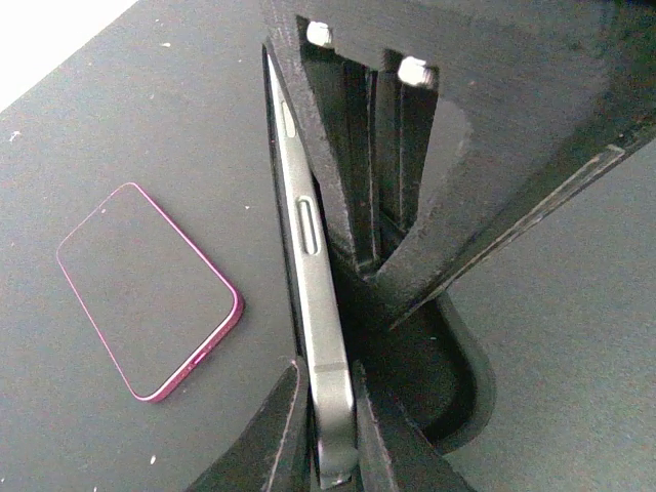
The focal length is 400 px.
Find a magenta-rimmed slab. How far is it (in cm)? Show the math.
Location: (145, 288)
Edges: (97, 334), (195, 243)
Span in the image = √((195 − 97)² + (334 − 243)²) = 134 px
Physical span ≈ 7.4 cm
Depth = focal length × physical span / span in the image = 400 × 7.4 / 134 = 22.1 cm
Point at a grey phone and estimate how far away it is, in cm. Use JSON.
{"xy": [309, 236], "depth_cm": 9.5}
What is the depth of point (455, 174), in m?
0.056
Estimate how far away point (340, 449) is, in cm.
7.7
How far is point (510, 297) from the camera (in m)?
0.165
